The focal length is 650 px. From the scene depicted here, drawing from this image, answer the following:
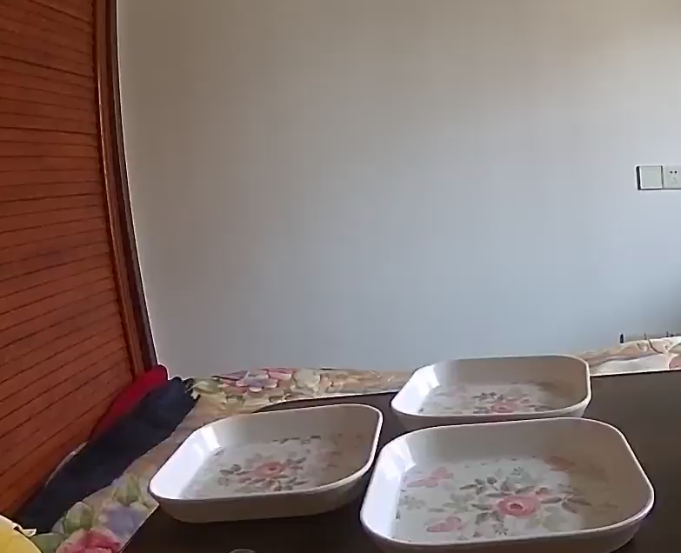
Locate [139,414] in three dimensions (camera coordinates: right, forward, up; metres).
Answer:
(-0.408, 1.235, -0.255)

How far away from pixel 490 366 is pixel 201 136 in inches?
79.73

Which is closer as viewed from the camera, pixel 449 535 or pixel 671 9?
pixel 449 535

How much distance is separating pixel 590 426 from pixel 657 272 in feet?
6.567

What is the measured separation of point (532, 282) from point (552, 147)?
19.25 inches

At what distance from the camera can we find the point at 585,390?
465 mm

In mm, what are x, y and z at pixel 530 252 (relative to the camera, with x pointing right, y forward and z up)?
(661, 2218, 93)

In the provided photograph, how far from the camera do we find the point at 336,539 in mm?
337

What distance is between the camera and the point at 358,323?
2354 mm

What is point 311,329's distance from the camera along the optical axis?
2387mm

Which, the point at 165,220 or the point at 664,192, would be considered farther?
the point at 165,220

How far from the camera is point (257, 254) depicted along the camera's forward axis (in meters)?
2.391

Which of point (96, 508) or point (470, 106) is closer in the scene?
point (96, 508)

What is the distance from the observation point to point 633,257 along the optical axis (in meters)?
2.150

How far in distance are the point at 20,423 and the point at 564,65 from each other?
78.28 inches

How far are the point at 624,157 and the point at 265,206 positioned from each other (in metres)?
1.286

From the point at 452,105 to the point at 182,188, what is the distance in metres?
1.029

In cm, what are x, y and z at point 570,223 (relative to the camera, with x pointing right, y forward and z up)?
(79.5, 218.0, 20.5)

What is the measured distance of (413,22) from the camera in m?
2.201

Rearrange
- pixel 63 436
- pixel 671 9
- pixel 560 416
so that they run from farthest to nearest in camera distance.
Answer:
pixel 671 9 → pixel 63 436 → pixel 560 416

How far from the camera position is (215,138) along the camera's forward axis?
7.780ft

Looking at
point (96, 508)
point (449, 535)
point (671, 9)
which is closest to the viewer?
point (449, 535)

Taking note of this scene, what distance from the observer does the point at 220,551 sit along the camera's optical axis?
34.3 centimetres
